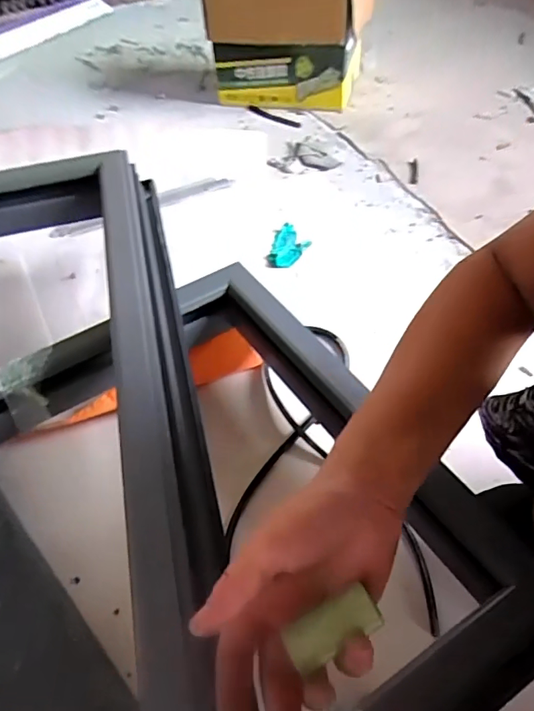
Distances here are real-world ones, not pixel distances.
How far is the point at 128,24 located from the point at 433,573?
197.7cm

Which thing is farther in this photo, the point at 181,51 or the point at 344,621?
the point at 181,51

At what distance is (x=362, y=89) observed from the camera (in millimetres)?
1340

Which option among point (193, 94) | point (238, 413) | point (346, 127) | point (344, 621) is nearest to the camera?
point (344, 621)

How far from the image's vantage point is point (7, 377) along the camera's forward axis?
1.839ft

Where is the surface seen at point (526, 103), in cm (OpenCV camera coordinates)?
(60.9, -56.9, 122.9)

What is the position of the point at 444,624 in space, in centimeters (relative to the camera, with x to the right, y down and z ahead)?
(18.0, 27.4, 44.6)

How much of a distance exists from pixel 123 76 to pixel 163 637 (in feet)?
5.15

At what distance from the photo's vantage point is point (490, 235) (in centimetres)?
92.9

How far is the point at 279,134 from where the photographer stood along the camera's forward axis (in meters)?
1.22

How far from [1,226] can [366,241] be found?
1.972ft

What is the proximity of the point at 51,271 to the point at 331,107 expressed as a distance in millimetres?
804

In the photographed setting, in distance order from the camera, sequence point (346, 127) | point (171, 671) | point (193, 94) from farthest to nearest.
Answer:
point (193, 94)
point (346, 127)
point (171, 671)

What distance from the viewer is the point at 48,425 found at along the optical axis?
2.067 ft

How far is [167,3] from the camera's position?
1980 millimetres

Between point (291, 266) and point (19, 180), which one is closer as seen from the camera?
point (19, 180)

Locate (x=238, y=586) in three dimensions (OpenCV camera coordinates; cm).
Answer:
(-1.4, 11.7, 22.8)

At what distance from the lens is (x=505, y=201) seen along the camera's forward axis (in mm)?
965

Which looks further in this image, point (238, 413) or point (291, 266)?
point (291, 266)

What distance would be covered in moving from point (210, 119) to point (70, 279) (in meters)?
0.72

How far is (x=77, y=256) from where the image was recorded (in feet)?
3.04

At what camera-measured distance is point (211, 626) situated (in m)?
0.22

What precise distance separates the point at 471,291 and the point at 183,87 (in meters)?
1.35
